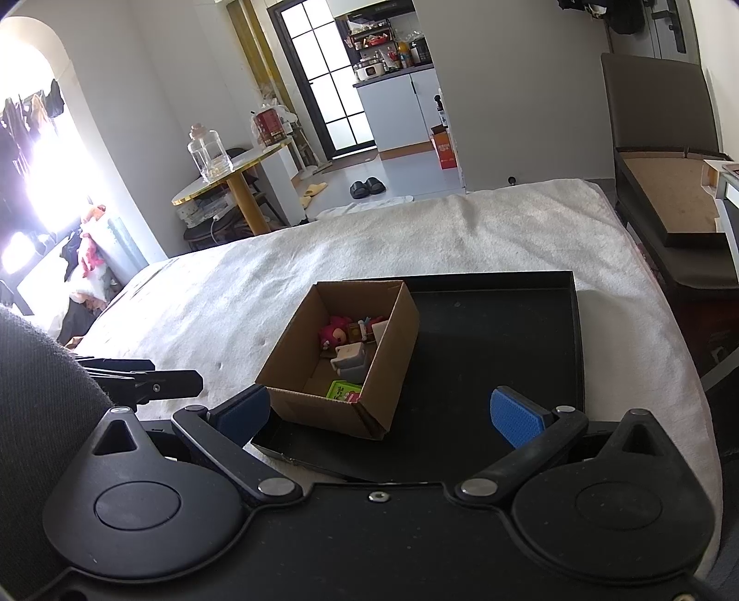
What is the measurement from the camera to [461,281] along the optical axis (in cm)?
54.8

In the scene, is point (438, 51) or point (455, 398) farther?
point (438, 51)

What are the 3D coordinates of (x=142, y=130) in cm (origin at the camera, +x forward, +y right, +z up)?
(145.3, -135.9, 99.5)

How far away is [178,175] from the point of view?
5.681 feet

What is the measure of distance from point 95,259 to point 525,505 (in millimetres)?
2916

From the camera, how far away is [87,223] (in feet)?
6.53

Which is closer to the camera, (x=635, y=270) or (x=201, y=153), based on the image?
(x=635, y=270)

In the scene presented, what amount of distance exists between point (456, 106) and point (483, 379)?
4.931 ft

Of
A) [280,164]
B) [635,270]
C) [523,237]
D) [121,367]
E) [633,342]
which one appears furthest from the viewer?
[280,164]

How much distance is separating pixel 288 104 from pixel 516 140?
258.5cm

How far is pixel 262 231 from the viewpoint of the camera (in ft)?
4.62

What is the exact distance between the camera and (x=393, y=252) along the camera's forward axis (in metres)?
0.76

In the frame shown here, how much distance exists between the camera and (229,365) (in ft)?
2.01

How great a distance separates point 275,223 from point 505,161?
1384 millimetres

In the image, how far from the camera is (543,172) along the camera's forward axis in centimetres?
157.1

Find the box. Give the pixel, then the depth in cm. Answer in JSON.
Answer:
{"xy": [393, 347], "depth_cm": 42.1}

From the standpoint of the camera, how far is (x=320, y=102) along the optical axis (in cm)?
310.6

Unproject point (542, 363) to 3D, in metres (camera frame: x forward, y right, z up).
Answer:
(0.409, 0.213, -0.078)
